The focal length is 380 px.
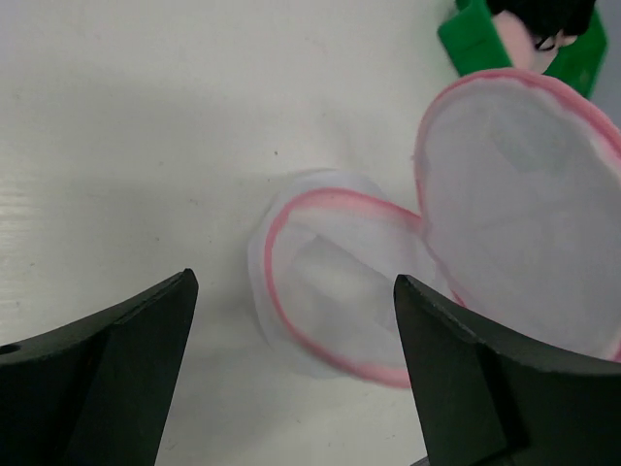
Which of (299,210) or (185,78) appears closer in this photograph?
(185,78)

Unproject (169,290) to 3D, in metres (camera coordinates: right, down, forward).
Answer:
(-0.045, 0.018, 0.123)

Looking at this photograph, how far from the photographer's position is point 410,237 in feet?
1.20

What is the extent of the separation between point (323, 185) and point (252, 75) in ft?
0.33

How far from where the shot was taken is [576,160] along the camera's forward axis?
151mm

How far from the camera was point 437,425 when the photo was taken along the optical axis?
10.1 centimetres

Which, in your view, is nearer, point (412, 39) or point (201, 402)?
point (201, 402)

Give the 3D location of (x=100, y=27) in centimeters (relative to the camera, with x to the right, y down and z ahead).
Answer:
(-12.6, -12.6, 22.7)

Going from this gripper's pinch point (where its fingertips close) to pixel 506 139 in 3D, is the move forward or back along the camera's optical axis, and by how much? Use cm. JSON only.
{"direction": "forward", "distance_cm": 2.2}

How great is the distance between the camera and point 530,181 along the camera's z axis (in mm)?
173

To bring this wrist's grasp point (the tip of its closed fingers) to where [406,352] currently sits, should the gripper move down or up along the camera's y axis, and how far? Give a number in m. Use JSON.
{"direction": "down", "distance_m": 0.024}

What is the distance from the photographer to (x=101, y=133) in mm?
222

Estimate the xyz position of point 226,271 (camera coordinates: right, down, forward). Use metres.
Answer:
(-0.057, 0.025, 0.261)

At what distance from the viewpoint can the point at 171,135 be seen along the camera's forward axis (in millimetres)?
246

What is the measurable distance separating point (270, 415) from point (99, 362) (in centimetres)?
21.6

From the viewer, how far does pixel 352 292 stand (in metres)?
0.32

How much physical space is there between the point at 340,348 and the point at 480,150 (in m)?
0.19

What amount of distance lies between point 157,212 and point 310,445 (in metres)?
0.21

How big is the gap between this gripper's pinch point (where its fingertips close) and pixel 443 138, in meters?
0.11

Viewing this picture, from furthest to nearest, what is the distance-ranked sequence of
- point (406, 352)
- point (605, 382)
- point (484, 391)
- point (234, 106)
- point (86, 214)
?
point (234, 106), point (86, 214), point (406, 352), point (484, 391), point (605, 382)

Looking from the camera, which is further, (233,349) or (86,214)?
(233,349)

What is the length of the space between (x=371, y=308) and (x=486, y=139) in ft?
0.63

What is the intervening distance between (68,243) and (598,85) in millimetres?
828

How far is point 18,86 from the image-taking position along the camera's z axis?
0.20m

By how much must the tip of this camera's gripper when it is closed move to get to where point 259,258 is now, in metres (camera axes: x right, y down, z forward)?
(-0.030, -0.001, 0.128)

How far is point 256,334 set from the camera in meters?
0.27

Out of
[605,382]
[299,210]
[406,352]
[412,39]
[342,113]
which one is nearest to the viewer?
[605,382]
